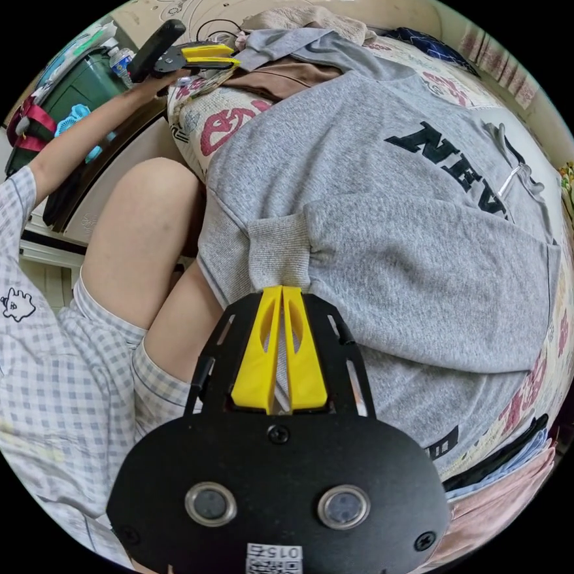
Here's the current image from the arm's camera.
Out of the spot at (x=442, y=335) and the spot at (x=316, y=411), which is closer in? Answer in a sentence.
The nearer to the camera, of the spot at (x=442, y=335) and the spot at (x=316, y=411), is the spot at (x=316, y=411).
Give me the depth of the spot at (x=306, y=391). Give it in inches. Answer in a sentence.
Along the camera's viewing axis, the spot at (x=306, y=391) is 2.4 in out.
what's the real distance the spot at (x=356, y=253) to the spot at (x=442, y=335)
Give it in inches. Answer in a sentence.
The estimated distance from the spot at (x=442, y=335) to the spot at (x=356, y=253) is 5.8 in.
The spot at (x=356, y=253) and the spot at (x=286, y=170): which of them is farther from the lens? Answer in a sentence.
Looking at the spot at (x=356, y=253) and the spot at (x=286, y=170), the one further back is the spot at (x=286, y=170).
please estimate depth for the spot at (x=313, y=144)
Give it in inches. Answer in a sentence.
The scene depth at the spot at (x=313, y=144) is 9.1 in.
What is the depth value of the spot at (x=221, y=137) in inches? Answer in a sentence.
Judging by eye, the spot at (x=221, y=137) is 10.1 in from the camera.
